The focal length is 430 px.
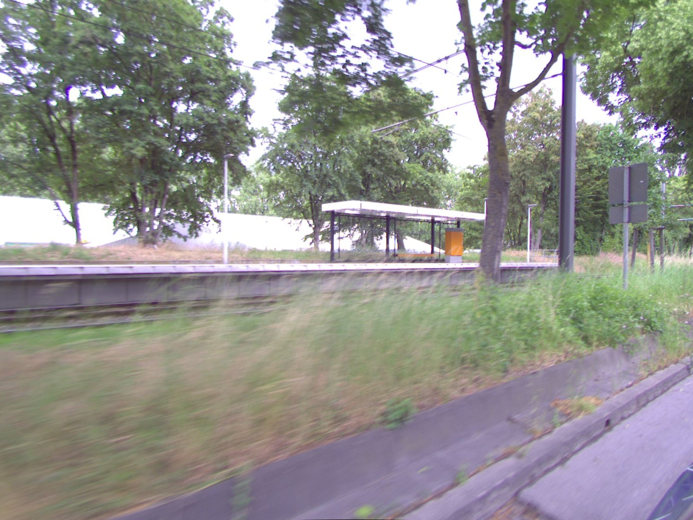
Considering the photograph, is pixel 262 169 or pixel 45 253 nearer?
pixel 45 253

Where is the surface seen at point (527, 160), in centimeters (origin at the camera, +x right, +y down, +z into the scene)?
(1413, -749, 3321)

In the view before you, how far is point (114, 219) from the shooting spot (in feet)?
76.3

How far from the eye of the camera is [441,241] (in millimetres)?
24649

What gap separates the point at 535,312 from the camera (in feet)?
15.5

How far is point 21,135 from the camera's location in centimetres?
1573

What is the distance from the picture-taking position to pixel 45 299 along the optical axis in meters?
11.9

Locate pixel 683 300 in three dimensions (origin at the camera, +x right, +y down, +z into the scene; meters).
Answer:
(6.58, 0.75, 8.25)

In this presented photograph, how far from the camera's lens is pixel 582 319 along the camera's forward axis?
5.83 m

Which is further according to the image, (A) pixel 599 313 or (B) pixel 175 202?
(B) pixel 175 202

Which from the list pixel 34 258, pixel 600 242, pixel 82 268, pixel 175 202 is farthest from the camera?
pixel 600 242

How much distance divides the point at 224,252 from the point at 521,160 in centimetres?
2582

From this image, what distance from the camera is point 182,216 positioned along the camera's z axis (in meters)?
24.7

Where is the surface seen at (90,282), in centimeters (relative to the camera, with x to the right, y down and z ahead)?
(-737, 62, 1257)

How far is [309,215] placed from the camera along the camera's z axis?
2426 centimetres

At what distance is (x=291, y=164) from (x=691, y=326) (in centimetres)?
2013

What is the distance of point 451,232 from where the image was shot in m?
24.8

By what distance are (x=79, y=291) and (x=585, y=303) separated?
1272cm

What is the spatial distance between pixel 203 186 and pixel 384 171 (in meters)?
10.1

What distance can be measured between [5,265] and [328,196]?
15.3 meters

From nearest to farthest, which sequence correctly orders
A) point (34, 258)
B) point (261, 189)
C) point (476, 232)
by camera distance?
1. point (34, 258)
2. point (261, 189)
3. point (476, 232)

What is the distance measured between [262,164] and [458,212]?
1040cm

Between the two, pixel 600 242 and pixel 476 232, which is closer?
pixel 476 232
